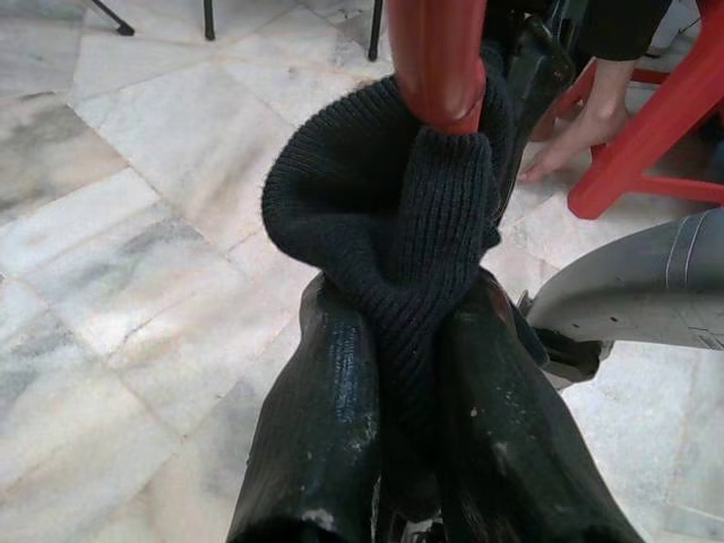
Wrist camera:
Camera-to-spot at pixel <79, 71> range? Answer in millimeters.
1007 mm
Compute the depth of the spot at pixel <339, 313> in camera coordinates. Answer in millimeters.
69 mm
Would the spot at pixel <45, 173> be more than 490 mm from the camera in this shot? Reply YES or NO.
YES
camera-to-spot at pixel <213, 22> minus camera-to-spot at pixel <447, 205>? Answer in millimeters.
986 mm
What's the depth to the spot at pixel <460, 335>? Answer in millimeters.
66 mm
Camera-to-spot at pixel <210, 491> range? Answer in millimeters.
689 mm
